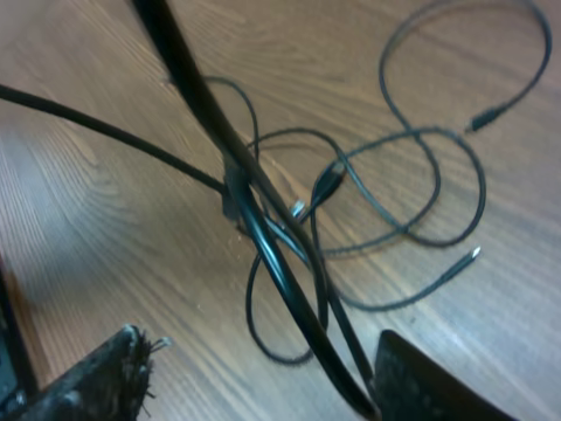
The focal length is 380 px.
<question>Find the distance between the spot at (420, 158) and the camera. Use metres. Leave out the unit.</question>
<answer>0.359</answer>
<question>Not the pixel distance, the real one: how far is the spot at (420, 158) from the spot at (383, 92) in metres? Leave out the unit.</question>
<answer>0.085</answer>
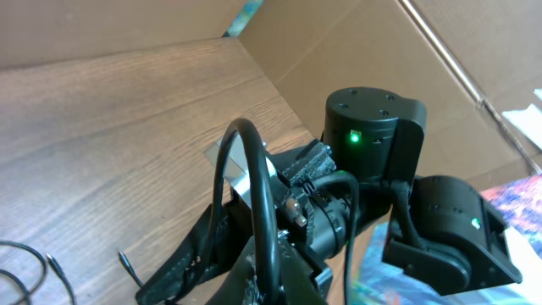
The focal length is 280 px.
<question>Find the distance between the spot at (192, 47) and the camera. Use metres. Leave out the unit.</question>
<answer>0.793</answer>
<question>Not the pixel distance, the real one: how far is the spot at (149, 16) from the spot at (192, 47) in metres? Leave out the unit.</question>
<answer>0.194</answer>
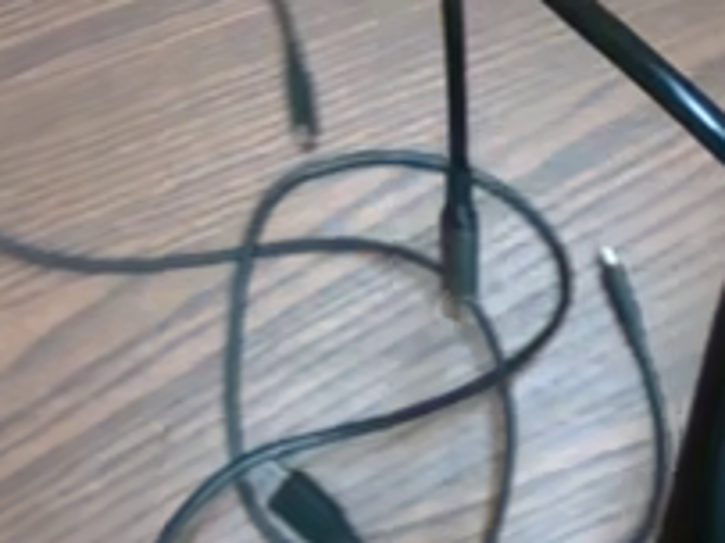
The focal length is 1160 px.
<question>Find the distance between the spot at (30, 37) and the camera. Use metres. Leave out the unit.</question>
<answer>0.467</answer>
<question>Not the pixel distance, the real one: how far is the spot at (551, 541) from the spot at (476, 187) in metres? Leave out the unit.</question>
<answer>0.134</answer>
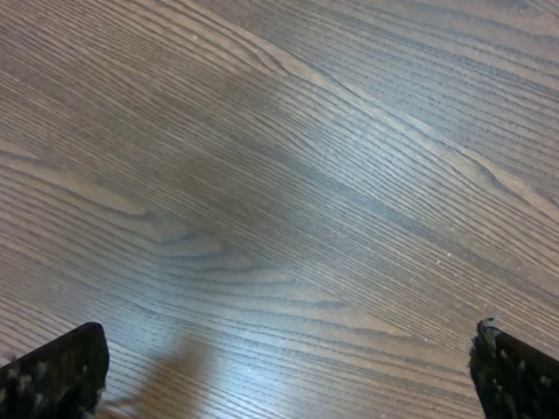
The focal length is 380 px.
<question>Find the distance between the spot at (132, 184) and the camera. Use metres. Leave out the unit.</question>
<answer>0.310</answer>
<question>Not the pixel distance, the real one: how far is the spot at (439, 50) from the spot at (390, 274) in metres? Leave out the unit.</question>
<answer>0.187</answer>
